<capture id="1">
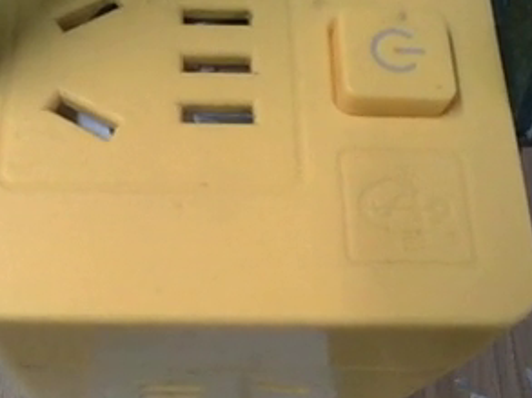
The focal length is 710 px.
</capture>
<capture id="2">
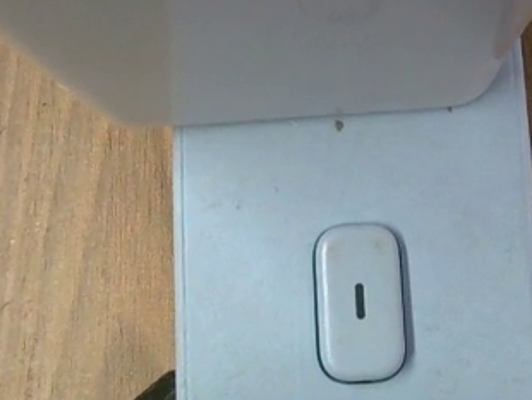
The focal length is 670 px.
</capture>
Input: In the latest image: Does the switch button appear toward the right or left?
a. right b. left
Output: a. right
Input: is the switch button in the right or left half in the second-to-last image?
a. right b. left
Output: a. right
